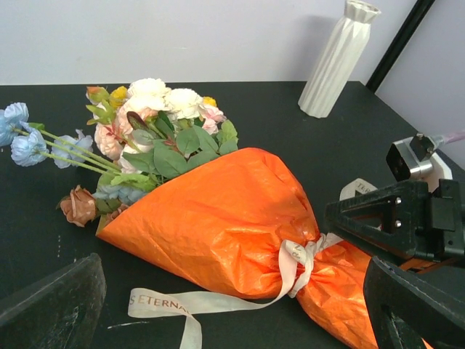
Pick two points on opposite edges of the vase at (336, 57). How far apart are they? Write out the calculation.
Actual size ≈ 7.3 cm
Edges: (322, 51), (354, 66)
Size in pixels = √((354 - 322)² + (66 - 51)²) = 35 px
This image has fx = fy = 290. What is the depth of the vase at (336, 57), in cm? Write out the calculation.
Distance = focal length · actual size / size in pixels = 290 · 7.3 / 35 = 60.5 cm
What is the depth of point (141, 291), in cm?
32.3
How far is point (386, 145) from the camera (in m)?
0.675
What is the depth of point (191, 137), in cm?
39.5
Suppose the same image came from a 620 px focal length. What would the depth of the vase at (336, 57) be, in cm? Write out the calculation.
Distance = focal length · actual size / size in pixels = 620 · 7.3 / 35 = 129.3 cm
